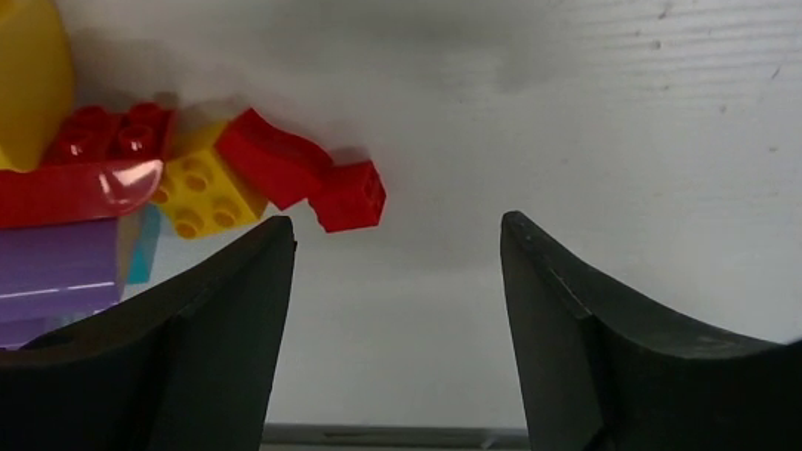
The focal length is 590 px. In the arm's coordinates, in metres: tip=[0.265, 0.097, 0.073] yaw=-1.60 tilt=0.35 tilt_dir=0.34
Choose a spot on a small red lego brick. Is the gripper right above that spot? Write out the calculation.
Small red lego brick: pixel (284, 166)
Going straight down, the gripper lands at: (420, 131)
Gap right in the picture ~ -0.042 m
Gap up in the picture ~ -0.007 m
Picture right, in the arm's axes = (cos(yaw), sin(yaw)) = (cos(-1.60), sin(-1.60)) = (-0.029, -1.000)
Picture up, in the arm's axes = (-sin(yaw), cos(yaw)) = (1.000, -0.029)
Move = gap right * picture right + gap up * picture up = -0.042 * (-0.029, -1.000) + (-0.007) * (1.000, -0.029) = (-0.006, 0.042) m
New position = tip + move = (0.265, 0.097) + (-0.006, 0.042) = (0.259, 0.139) m
Length of the move = sqrt((-0.006)**2 + 0.042**2) = 0.042 m
Lined up (within 0.02 m)? 0.042 >= 0.02, so no
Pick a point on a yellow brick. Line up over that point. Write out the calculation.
Yellow brick: pixel (201, 195)
Going straight down, the gripper lands at: (420, 131)
Gap right in the picture ~ -0.069 m
Gap up in the picture ~ -0.017 m
Picture right, in the arm's axes = (cos(yaw), sin(yaw)) = (cos(-1.60), sin(-1.60)) = (-0.029, -1.000)
Picture up, in the arm's axes = (-sin(yaw), cos(yaw)) = (1.000, -0.029)
Move = gap right * picture right + gap up * picture up = -0.069 * (-0.029, -1.000) + (-0.017) * (1.000, -0.029) = (-0.015, 0.069) m
New position = tip + move = (0.265, 0.097) + (-0.015, 0.069) = (0.250, 0.166) m
Length of the move = sqrt((-0.015)**2 + 0.069**2) = 0.071 m
Lined up before moving (within 0.02 m)? 0.071 >= 0.02, so no
